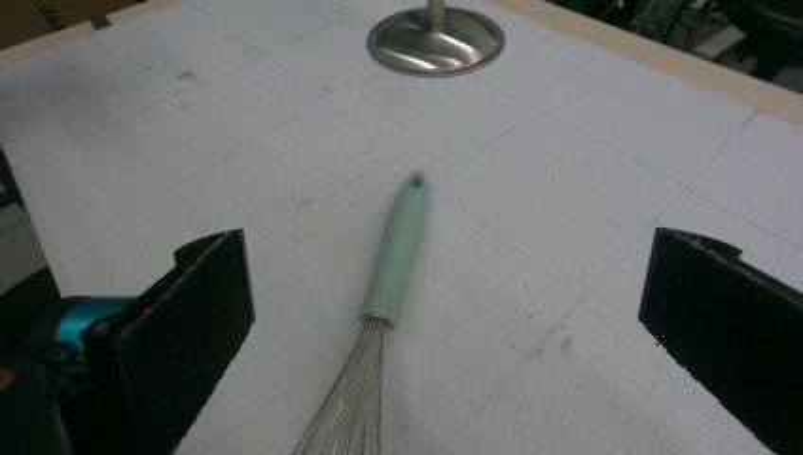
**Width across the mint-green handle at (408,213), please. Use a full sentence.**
Width-wise, the mint-green handle at (408,213) comes in at 2.1cm.

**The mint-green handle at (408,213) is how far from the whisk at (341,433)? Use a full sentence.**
The whisk at (341,433) and the mint-green handle at (408,213) are 13.6cm apart.

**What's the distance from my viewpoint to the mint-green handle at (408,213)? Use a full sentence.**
Along the camera's viewing axis, the mint-green handle at (408,213) is 27.3cm out.

